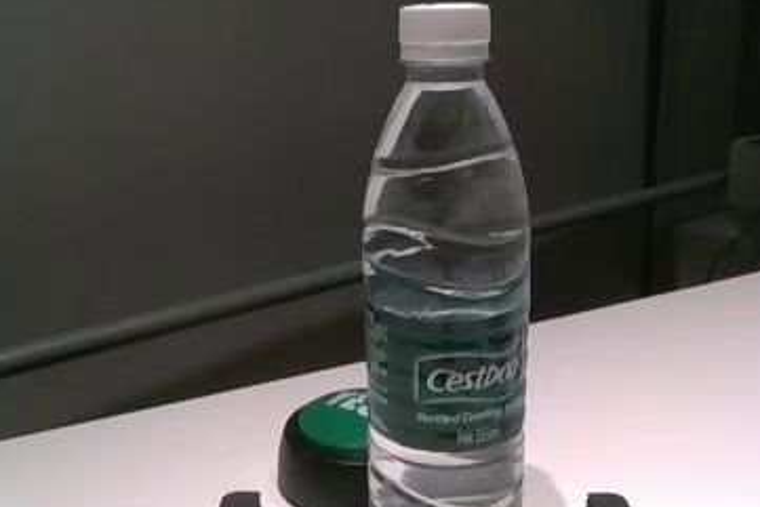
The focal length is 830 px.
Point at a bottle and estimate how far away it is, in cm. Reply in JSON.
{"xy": [445, 200], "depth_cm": 27.9}
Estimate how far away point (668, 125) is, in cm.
141.4
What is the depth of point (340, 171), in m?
1.029
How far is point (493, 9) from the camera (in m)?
1.115
